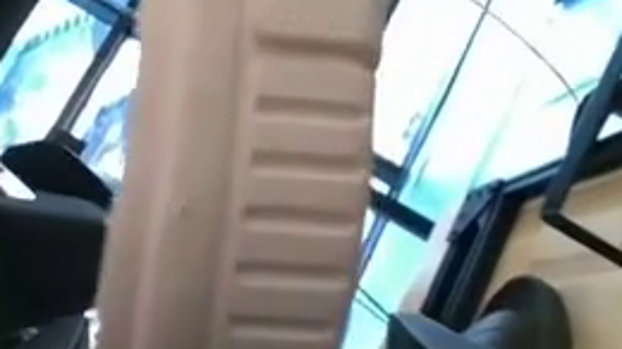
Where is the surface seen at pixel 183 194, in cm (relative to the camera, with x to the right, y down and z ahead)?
(-1.3, 0.2, 8.0)

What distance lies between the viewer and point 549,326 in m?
0.558

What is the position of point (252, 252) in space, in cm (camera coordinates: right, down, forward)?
(-0.6, 0.8, 8.2)

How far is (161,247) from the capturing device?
8.0cm

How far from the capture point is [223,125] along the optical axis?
0.080 m

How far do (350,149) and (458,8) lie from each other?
3.881 m

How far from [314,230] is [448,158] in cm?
364.4

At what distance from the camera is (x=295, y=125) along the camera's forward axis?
0.268 feet

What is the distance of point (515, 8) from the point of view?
384.7 cm

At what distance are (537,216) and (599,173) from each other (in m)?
0.074

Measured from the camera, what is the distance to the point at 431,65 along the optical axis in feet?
12.335

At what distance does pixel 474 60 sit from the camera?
12.310ft

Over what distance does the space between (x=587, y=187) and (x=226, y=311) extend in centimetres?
62.9

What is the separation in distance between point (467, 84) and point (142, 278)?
12.248 ft

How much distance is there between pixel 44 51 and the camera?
11.432 feet

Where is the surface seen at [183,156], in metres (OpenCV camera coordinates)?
(-0.013, -0.002, 0.079)

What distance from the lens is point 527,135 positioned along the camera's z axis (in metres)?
3.159

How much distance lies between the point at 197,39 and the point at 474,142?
11.824 feet
